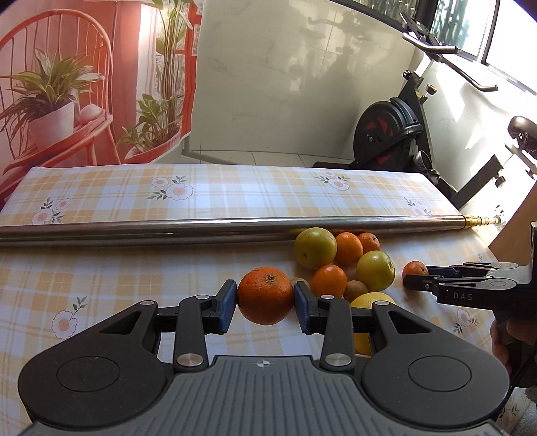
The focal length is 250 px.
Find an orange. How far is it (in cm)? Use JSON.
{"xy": [265, 297], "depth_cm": 13.6}
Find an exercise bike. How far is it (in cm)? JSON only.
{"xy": [392, 138], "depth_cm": 105.4}
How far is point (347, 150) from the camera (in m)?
1.595
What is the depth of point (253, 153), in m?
1.443
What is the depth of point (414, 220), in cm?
34.8
